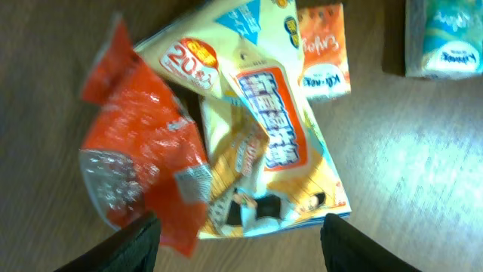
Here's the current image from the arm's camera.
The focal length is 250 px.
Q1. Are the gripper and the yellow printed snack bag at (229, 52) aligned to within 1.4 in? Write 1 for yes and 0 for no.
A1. 0

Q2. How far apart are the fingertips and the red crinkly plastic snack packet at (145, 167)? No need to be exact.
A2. 10 cm

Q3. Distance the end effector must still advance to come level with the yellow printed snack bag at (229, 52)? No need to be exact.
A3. 11 cm

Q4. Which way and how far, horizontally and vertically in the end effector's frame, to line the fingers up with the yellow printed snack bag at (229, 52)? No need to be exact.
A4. left 1 cm / up 5 cm

